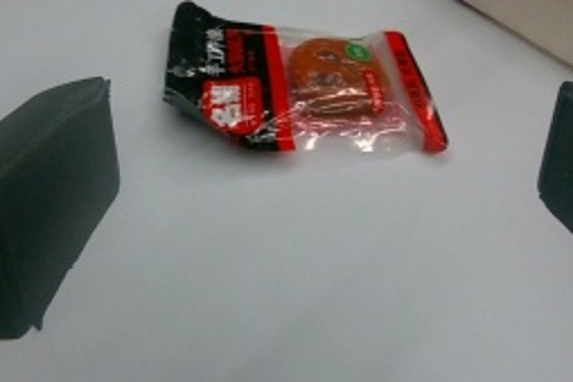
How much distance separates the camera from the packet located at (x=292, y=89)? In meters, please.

0.276

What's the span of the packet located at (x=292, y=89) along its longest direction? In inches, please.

6.1

